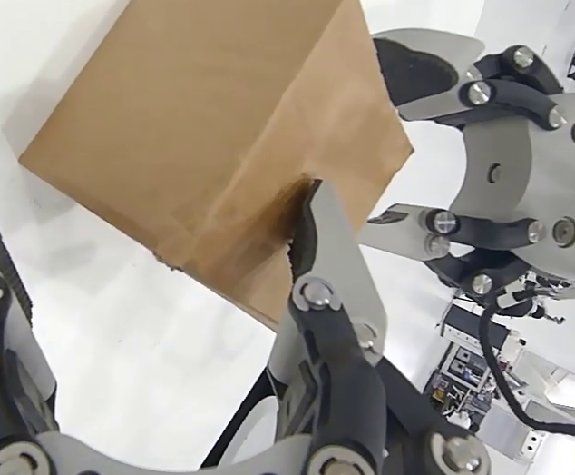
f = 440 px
Question: Which is the more faraway one, the surface at (x=559, y=324) or the surface at (x=491, y=77)?
Answer: the surface at (x=559, y=324)

Question: the depth at the surface at (x=375, y=143)? [cm]
Answer: approximately 15cm

Question: distance from camera to the surface at (x=157, y=140)? [cm]
Answer: approximately 11cm

Question: Tell me how far into the scene the surface at (x=209, y=219) sits, measured from the camera. [cm]
Answer: approximately 10cm

Question: Pick the nearer of the surface at (x=275, y=206) and the surface at (x=208, y=349).
Answer: the surface at (x=275, y=206)

Question: How far is the surface at (x=275, y=206) located from the surface at (x=375, y=143)? [cm]
Answer: approximately 5cm

